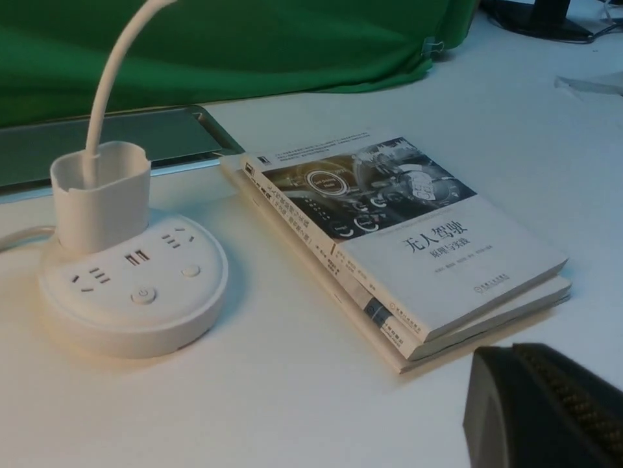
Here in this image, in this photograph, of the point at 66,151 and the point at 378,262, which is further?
the point at 66,151

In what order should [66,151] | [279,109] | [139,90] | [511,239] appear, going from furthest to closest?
[279,109], [139,90], [66,151], [511,239]

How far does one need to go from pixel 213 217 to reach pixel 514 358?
1.423ft

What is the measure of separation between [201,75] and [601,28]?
0.778 m

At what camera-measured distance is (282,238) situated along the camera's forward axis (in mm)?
516

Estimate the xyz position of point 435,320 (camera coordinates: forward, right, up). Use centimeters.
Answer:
(40.9, 8.6, -6.0)

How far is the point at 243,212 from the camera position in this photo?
53.6 cm

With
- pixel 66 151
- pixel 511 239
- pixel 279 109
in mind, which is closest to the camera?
pixel 511 239

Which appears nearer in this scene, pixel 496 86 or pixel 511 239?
pixel 511 239

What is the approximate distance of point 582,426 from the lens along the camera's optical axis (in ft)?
0.299

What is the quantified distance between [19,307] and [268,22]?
39.6cm

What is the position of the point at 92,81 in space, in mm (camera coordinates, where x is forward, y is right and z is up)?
(583, -219, 152)

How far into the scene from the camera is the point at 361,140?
22.54 inches

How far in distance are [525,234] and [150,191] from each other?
33.2cm

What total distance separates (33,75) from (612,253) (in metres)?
0.575

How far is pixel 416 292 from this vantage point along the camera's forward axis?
1.391ft

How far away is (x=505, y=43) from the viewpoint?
975 mm

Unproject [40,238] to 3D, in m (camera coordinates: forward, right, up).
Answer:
(0.463, -0.216, -0.003)

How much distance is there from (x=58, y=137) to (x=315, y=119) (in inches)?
10.96

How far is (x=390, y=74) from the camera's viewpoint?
763mm

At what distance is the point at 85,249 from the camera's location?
1.356 feet

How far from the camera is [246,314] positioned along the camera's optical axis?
441 millimetres

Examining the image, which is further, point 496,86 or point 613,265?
point 496,86
